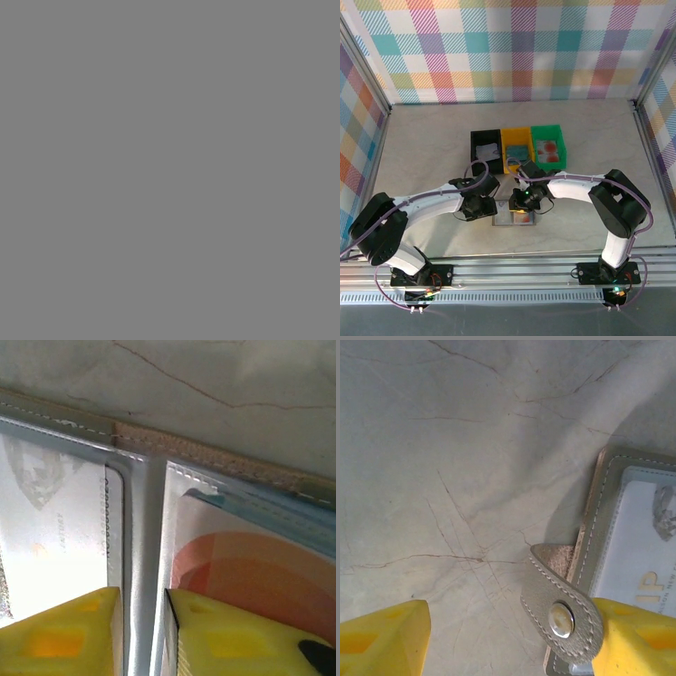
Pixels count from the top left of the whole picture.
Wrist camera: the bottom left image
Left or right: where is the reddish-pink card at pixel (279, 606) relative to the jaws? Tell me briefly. Right, no doubt.
